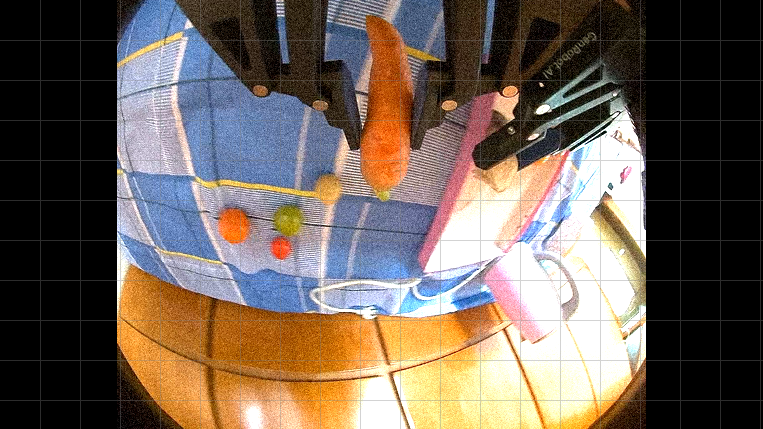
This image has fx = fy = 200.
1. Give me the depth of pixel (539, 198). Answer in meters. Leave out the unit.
0.266
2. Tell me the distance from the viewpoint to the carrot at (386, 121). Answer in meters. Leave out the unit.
0.098
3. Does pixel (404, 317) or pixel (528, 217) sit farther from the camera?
pixel (404, 317)
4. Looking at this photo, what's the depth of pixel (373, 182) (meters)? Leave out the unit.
0.120
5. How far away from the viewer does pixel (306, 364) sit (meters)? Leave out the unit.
0.280
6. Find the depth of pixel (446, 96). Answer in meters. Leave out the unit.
0.071
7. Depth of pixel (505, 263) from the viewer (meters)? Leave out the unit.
0.384
